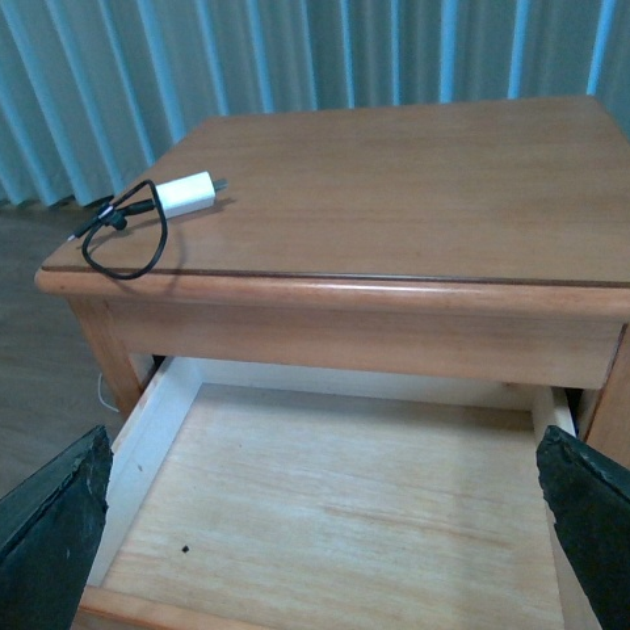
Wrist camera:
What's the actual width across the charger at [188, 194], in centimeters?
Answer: 2.8
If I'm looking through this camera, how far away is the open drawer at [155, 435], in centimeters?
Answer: 48.2
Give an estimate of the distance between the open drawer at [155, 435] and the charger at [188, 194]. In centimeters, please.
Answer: 21.9
